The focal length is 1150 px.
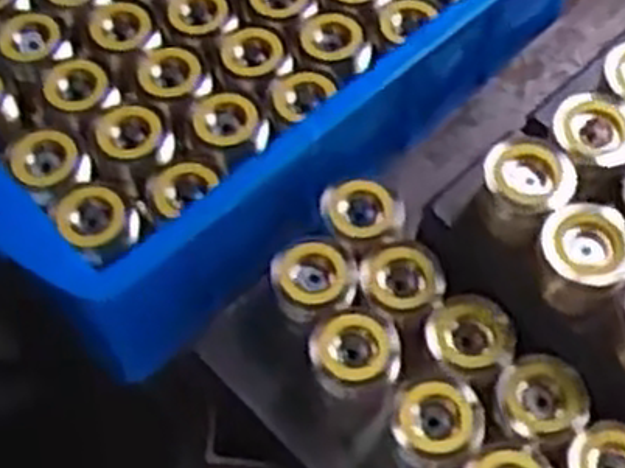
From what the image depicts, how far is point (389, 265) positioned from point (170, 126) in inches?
5.09

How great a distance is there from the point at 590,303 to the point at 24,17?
12.58 inches

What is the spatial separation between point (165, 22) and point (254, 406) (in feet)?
0.67

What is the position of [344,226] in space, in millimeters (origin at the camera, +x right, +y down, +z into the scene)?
(15, -4, 557)

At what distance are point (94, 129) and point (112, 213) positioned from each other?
4.5cm

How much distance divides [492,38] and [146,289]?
25.1 centimetres

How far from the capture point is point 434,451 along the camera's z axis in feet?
1.64

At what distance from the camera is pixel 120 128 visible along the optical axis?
1.845 ft

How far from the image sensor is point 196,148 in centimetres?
56.6

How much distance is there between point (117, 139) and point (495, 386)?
21.2cm

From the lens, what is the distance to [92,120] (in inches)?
22.06

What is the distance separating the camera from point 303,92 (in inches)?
22.57

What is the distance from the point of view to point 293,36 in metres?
0.59

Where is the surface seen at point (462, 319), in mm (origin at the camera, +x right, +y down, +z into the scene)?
(69, 39, 533)

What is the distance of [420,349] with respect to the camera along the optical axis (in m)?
0.53

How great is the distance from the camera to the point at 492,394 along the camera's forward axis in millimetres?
526

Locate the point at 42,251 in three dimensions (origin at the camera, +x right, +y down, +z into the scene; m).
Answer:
(-0.115, 0.007, 0.493)

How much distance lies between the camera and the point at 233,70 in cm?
58.6
